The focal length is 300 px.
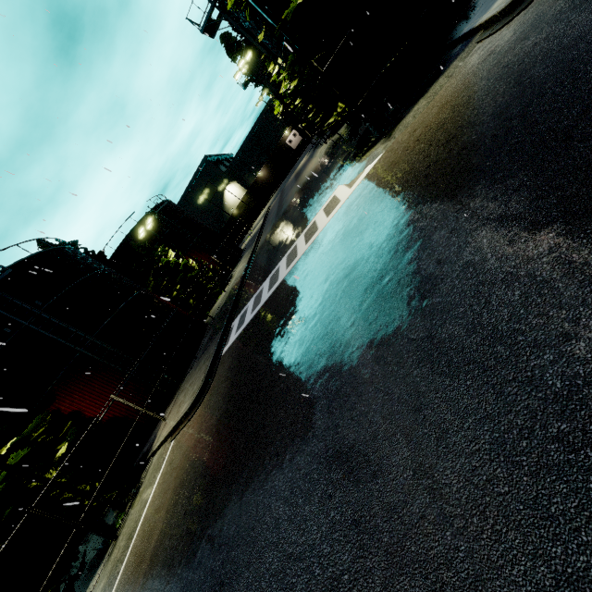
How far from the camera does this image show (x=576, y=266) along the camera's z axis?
8.98 ft

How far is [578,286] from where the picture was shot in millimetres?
2631

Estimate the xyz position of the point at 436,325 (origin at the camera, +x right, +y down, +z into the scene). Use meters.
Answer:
(1.79, 0.37, 3.79)

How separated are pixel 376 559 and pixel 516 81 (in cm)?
777

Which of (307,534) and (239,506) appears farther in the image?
(239,506)

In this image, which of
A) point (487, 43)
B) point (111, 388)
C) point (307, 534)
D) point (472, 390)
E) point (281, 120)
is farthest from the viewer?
point (281, 120)

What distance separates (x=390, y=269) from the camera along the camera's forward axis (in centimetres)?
551

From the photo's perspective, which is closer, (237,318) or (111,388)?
(237,318)

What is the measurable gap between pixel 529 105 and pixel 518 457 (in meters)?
5.35

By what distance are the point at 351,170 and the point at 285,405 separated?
411 inches

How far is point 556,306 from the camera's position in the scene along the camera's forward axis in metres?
2.69

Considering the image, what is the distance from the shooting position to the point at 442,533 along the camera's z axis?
2439 mm

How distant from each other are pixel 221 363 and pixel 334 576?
10.8m

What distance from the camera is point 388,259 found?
19.0 feet

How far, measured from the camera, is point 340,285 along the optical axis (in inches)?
277

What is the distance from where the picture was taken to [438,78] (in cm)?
948

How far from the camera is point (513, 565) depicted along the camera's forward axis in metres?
1.99

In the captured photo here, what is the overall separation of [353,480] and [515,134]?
18.3 feet

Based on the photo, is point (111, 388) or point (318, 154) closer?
point (111, 388)

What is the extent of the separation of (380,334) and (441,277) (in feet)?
4.03

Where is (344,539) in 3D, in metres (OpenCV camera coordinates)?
(0.52, 2.60, 3.16)

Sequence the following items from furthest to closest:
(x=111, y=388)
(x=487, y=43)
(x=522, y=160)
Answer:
(x=111, y=388), (x=487, y=43), (x=522, y=160)

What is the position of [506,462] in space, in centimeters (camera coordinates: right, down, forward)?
(167, 132, 235)
